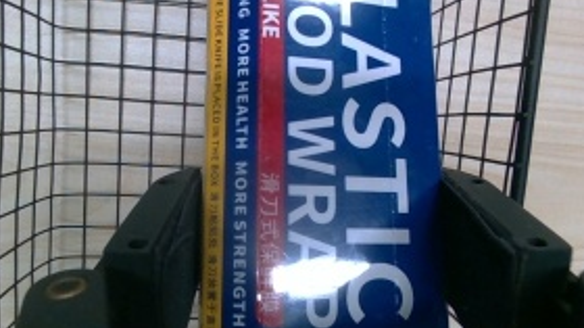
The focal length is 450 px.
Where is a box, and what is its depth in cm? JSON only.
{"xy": [324, 316], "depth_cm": 7.8}
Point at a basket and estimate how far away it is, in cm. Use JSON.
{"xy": [65, 1], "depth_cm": 17.3}
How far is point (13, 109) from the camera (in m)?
0.17
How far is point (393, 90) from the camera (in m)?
0.09
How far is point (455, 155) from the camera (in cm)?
19.5
